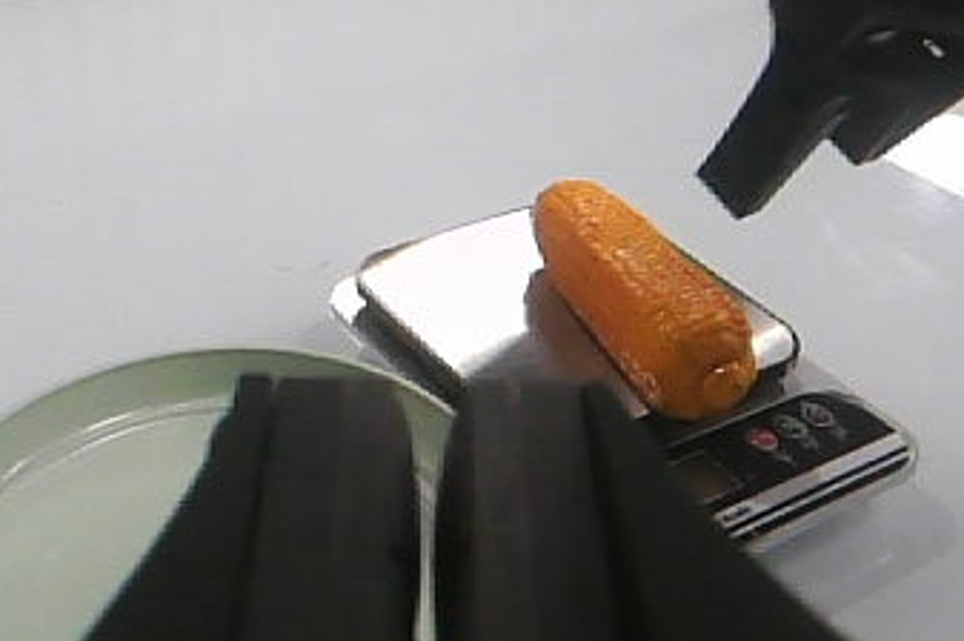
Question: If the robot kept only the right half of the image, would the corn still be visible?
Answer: Yes.

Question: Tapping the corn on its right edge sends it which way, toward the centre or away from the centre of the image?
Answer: Toward the centre.

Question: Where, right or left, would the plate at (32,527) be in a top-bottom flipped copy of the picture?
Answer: Left.

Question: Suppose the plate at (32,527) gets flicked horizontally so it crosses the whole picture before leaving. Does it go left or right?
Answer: Right.

